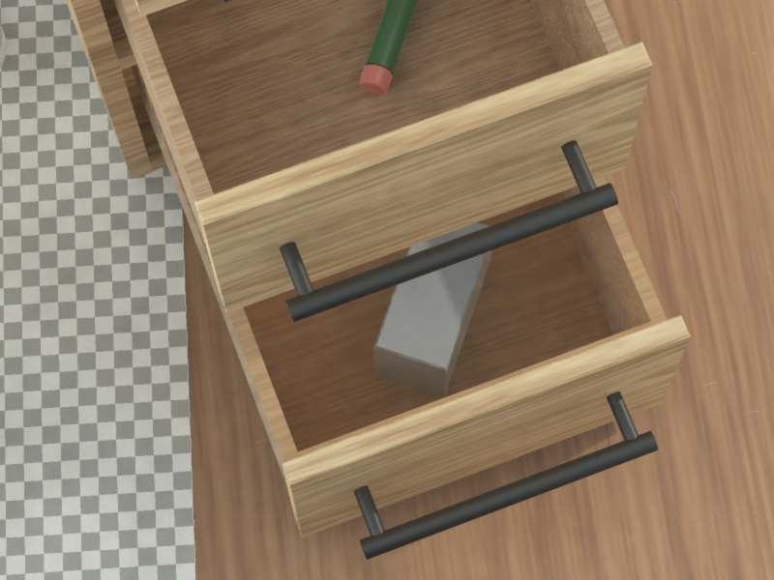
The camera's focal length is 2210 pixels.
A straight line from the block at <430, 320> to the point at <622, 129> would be 17.8 cm long.
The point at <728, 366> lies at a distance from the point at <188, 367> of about 30.1 cm.
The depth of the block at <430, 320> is 116.2 cm.
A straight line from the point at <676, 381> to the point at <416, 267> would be 27.4 cm long.
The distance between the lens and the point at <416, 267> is 100.7 cm.
